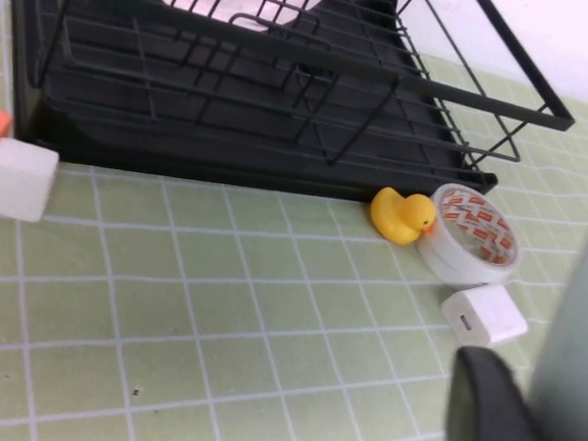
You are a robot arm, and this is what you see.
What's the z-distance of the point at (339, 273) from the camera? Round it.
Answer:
around 19 inches
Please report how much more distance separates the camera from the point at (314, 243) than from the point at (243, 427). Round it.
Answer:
around 5 inches
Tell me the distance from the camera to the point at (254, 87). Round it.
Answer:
around 21 inches
